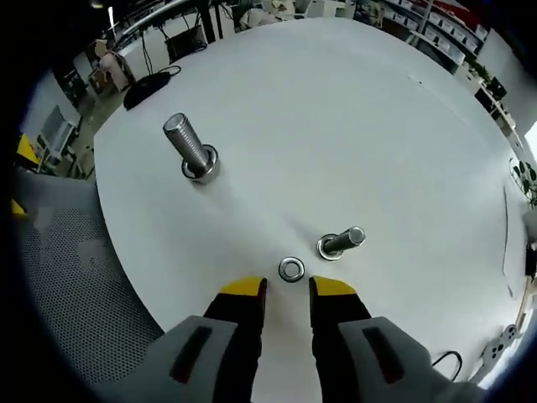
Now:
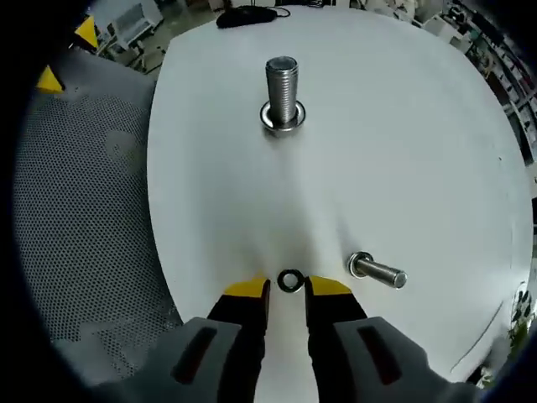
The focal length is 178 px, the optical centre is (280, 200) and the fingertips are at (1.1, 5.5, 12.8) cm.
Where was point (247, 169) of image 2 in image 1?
[193, 221]
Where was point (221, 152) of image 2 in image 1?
[168, 217]
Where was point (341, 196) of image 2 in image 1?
[279, 200]
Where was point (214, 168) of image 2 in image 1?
[168, 233]
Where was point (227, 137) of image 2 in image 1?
[168, 203]
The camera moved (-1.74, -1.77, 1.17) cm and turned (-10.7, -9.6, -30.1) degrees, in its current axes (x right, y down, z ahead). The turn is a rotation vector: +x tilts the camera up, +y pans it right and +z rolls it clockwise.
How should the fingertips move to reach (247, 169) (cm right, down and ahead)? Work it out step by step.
Match in image 1: (193, 221)
Lens distortion: too large to triangulate
Depth by eye ≈ 13.9 cm
Right of the camera = (x − centre x) × depth / focal length = (247 − 280) × 13.9 / 178 = -2.6 cm
Down from the camera = (y − centre y) × depth / focal length = (169 − 200) × 13.9 / 178 = -2.4 cm
From the fingertips = (right, down, depth) − fingertips = (-2.6, -2.4, 13.9) − (1.1, 5.5, 12.8) = (-3.7, -7.9, 1.1) cm
Would closing now pinch that exact spot? no
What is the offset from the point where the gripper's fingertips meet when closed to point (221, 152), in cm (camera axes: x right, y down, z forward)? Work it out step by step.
Match in image 1: (168, 217)
Lens distortion: too large to triangulate
Depth by eye ≈ 14.3 cm
Right of the camera ≈ -5.1 cm
Down from the camera ≈ -4.1 cm
From the fingertips = (right, down, depth) − fingertips = (-5.1, -4.1, 14.3) − (1.1, 5.5, 12.8) = (-6.2, -9.6, 1.5) cm
Would closing now pinch that exact spot? no
